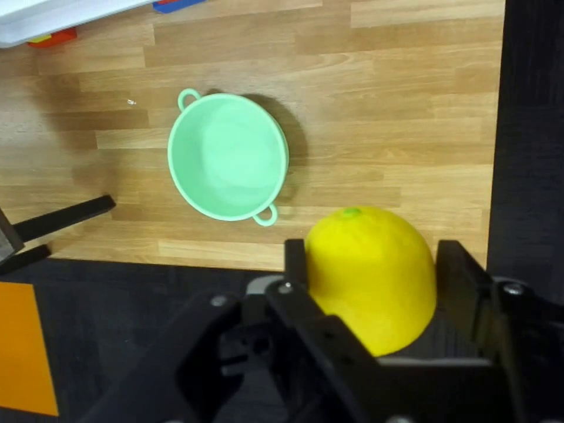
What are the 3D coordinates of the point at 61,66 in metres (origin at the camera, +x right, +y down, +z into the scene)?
(-0.317, -0.210, 0.633)

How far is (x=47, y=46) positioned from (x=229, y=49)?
0.280 meters

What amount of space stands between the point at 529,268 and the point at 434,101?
95.8 cm

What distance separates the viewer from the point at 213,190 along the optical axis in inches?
23.38

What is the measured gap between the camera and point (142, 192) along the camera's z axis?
0.646 meters

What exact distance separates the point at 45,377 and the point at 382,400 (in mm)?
2292

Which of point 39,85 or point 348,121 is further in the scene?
point 39,85

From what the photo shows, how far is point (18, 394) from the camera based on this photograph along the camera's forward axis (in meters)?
2.051

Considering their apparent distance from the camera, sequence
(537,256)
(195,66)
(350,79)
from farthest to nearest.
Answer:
1. (537,256)
2. (195,66)
3. (350,79)

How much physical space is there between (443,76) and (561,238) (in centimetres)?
94.9

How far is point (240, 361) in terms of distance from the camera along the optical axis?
0.117m

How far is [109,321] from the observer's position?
177.1 centimetres

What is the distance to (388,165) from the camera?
20.90 inches

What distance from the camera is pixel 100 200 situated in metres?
0.635

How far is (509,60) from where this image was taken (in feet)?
3.675

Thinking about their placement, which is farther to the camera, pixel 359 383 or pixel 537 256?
pixel 537 256

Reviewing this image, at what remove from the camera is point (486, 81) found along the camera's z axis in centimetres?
47.8

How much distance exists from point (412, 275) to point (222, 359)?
7.6 cm

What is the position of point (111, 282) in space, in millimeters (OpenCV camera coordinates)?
(-669, 281, 1720)

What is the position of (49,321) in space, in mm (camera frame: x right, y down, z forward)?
(-990, 470, 1871)

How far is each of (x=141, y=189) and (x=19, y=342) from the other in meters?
1.737

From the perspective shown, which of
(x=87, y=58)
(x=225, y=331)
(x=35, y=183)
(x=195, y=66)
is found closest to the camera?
(x=225, y=331)

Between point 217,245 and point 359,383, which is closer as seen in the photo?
point 359,383
